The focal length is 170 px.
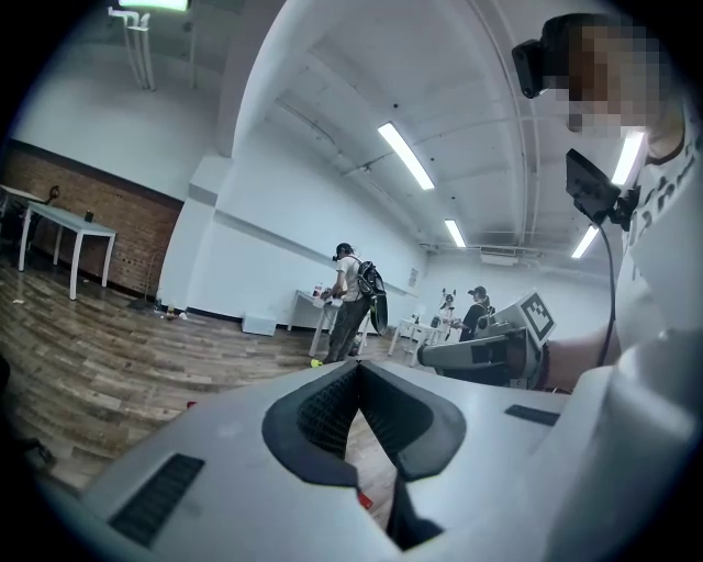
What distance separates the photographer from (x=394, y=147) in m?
1.703

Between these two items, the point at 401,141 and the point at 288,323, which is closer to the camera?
the point at 401,141

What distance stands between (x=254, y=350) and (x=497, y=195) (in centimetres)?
450.0

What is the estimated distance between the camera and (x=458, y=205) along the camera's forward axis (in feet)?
9.853

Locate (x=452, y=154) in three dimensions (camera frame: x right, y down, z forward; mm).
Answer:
(1482, -1923, 1963)

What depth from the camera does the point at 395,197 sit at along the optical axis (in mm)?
3359

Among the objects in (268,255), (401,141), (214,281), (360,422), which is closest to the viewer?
(360,422)

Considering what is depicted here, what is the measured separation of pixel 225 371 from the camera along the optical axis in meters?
1.111

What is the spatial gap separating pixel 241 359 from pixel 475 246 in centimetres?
496.9

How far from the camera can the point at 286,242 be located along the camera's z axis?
8.297 feet

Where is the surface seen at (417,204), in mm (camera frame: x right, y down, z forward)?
(1416, -1692, 3412)

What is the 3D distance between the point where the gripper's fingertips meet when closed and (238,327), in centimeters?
263.8

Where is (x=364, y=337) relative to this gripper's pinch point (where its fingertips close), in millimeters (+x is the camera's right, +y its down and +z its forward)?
(146, 878, 2497)

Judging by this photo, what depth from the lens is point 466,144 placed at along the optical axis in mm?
1699

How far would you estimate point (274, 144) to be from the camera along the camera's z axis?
6.495ft

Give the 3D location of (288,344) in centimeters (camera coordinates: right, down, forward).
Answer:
(-94.4, 91.6, 219.9)

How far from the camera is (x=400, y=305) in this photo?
467.3cm

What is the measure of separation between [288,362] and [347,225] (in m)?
2.506

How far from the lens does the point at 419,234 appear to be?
14.219ft

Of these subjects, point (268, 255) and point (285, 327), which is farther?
point (285, 327)

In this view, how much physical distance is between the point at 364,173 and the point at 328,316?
9.321 feet

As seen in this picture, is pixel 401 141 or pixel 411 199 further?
pixel 411 199

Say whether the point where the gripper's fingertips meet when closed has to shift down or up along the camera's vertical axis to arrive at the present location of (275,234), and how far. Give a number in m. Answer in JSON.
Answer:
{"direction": "up", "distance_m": 0.749}

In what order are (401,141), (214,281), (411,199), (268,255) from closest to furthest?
(401,141) < (214,281) < (268,255) < (411,199)

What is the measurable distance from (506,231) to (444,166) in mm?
2382

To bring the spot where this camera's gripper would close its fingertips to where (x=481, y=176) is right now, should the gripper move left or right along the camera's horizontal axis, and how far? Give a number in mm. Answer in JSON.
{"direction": "right", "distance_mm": 2098}

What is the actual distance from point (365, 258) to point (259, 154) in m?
2.674
